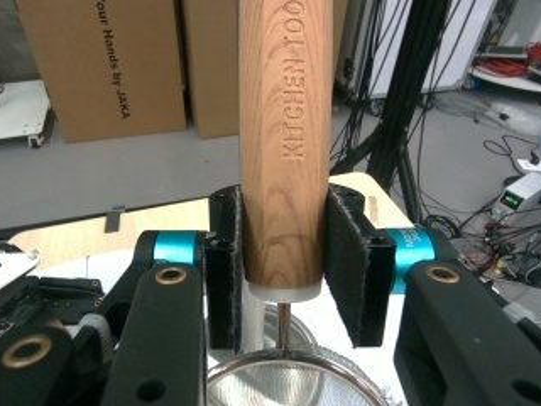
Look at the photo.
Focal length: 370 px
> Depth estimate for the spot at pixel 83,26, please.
about 149.5 centimetres
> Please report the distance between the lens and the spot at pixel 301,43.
about 9.3 centimetres
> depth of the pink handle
no pink handle in this image
